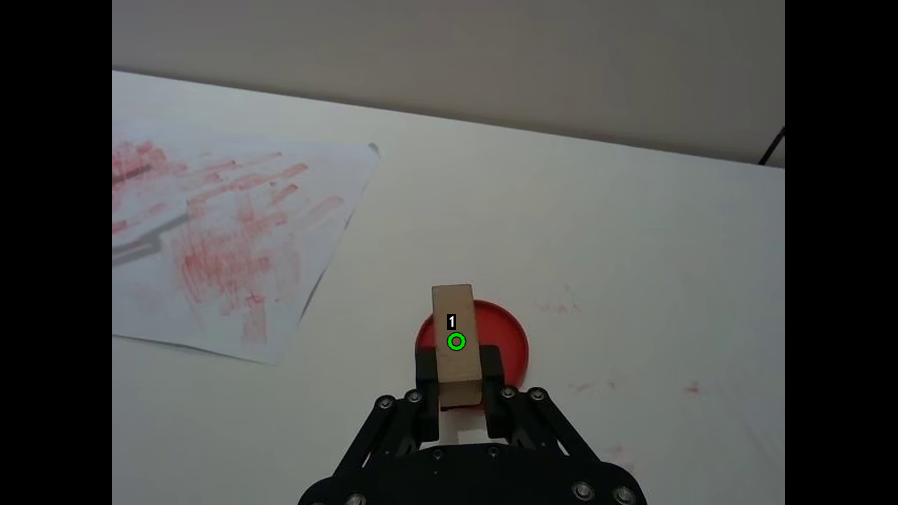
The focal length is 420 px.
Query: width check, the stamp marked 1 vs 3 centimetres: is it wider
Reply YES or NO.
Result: NO
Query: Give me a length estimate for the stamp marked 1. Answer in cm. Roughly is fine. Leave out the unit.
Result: 5
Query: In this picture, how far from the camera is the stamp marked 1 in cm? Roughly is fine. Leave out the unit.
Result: 17
